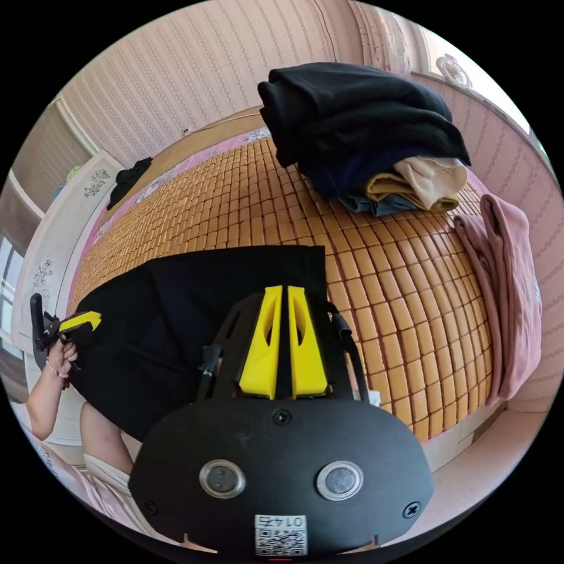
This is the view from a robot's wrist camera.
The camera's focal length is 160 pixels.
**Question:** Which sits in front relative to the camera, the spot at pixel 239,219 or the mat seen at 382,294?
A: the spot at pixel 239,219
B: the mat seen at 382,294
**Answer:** B

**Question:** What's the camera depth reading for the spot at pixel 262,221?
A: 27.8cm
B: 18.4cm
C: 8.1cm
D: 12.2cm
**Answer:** A

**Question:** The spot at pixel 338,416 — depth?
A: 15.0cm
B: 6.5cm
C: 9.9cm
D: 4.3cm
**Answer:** D

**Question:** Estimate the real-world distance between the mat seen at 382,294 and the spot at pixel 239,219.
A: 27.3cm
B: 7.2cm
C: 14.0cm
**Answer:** A

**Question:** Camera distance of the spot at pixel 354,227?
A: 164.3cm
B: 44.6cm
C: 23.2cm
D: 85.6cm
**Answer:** C

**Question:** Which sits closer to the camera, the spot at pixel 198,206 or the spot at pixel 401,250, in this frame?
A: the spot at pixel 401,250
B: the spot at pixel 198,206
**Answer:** A

